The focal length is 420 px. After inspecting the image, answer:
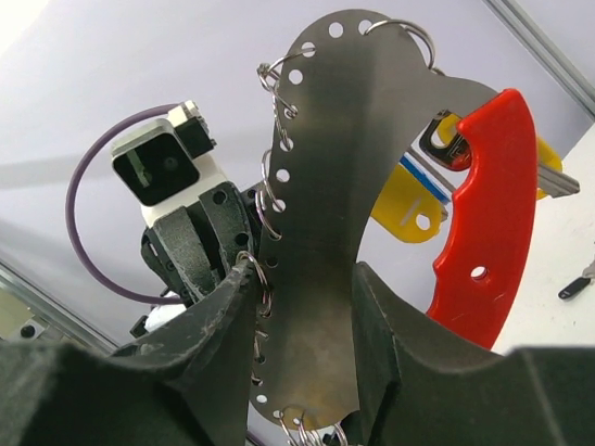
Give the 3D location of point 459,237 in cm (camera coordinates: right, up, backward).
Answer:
(5.2, -0.5, -13.4)

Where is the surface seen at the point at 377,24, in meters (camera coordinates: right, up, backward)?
(0.023, 0.058, -0.122)

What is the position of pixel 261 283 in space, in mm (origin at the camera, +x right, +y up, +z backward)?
(-12, -20, -142)

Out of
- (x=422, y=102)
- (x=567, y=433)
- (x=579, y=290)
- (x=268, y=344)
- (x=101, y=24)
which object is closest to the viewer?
(x=567, y=433)

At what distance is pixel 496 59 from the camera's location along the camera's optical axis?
847mm

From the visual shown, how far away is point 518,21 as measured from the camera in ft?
2.70

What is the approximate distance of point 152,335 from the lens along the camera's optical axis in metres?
0.08

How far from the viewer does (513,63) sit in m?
0.85

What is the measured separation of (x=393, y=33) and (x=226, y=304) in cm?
9.1

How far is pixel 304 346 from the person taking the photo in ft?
0.49

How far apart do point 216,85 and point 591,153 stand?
71.5cm

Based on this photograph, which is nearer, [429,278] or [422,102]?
[422,102]

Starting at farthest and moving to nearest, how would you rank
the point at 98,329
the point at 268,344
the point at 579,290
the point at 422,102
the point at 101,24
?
the point at 98,329 > the point at 101,24 > the point at 579,290 > the point at 268,344 > the point at 422,102

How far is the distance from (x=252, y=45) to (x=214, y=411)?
0.81 m

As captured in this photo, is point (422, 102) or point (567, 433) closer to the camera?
point (567, 433)

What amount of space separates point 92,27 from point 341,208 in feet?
2.67

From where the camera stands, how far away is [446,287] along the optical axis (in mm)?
139

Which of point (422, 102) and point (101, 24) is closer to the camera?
point (422, 102)

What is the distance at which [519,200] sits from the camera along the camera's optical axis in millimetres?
130

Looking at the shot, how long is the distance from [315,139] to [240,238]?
0.398ft

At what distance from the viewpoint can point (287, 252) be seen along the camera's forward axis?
140 millimetres

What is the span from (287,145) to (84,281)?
2.647ft

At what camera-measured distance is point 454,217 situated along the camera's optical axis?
0.14 m
